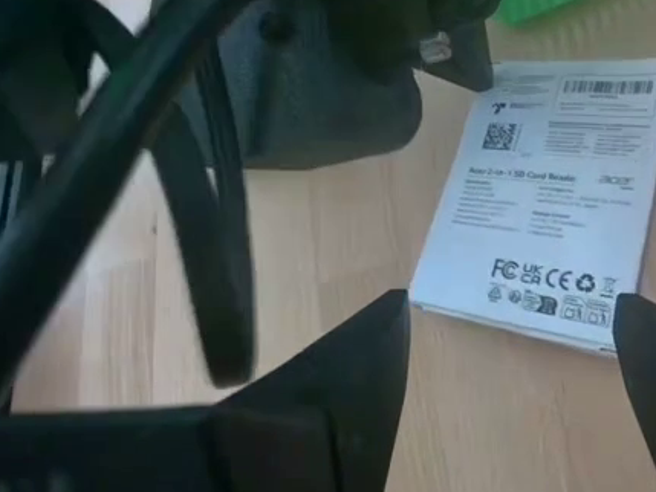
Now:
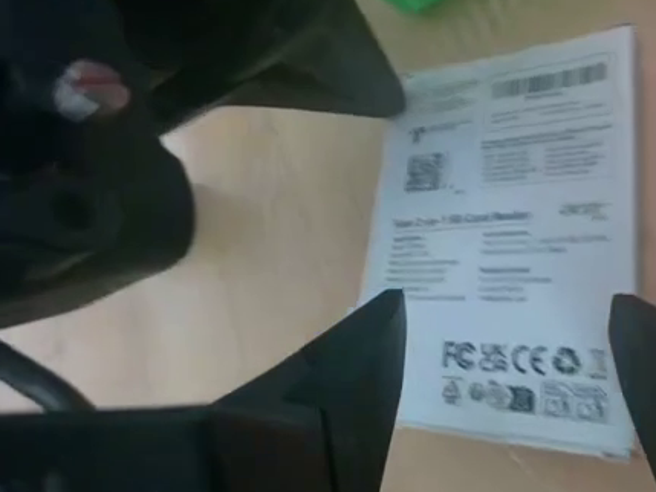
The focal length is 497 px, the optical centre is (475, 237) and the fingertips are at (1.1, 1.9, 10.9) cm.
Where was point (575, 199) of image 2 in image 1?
[612, 173]
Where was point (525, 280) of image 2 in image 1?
[564, 223]
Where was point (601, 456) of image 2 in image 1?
[597, 349]
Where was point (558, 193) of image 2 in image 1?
[601, 167]
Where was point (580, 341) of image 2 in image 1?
[598, 271]
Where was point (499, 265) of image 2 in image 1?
[547, 210]
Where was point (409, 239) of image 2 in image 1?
[479, 182]
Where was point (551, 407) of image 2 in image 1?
[568, 313]
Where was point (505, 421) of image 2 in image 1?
[532, 319]
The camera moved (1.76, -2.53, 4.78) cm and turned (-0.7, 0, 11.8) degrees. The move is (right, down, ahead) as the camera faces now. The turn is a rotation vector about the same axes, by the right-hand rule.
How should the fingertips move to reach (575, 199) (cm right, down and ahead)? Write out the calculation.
Same point in image 1: (612, 173)
Lens distortion: small
Corrected for the turn = (612, 173) rotated by (0.7, 0, -11.8) degrees = (596, 140)
Shift in y = 140 - 199 = -59 px
Pixels from centre = 140 - 237 = -97 px
Depth = (focal length * move down - pixels from centre * move ahead) / shift = (497 * (-2.53) - (-97) * 4.78) / (-59) = (-1257.41 - (-463.66)) / (-59) = -793.75 / (-59) = 13.5 cm
Right of the camera = (x - centre x) * depth / focal length = (575 - 475) * 13.5 / 497 = 2.7 cm
Down from the camera = (y - centre y) * depth / focal length = (199 - 237) * 13.5 / 497 = -1.0 cm
Offset = (right, down, depth) - fingertips = (2.7, -1.0, 13.5) - (1.1, 1.9, 10.9) = (1.6, -2.9, 2.6) cm
Between the fingers? no
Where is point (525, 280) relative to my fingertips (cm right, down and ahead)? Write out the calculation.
Same point in image 1: (564, 223)
Lens distortion: small
Corrected for the turn = (564, 223) rotated by (0.7, 0, -11.8) degrees = (559, 199)
Shift in y = 199 - 280 = -81 px
Pixels from centre = 199 - 237 = -38 px
Depth = (focal length * move down - pixels from centre * move ahead) / shift = (497 * (-2.53) - (-38) * 4.78) / (-81) = (-1257.41 - (-181.64)) / (-81) = -1075.77 / (-81) = 13.3 cm
Right of the camera = (x - centre x) * depth / focal length = (525 - 475) * 13.3 / 497 = 1.3 cm
Down from the camera = (y - centre y) * depth / focal length = (280 - 237) * 13.3 / 497 = 1.2 cm
Offset = (right, down, depth) - fingertips = (1.3, 1.2, 13.3) - (1.1, 1.9, 10.9) = (0.2, -0.7, 2.4) cm
Between the fingers? no
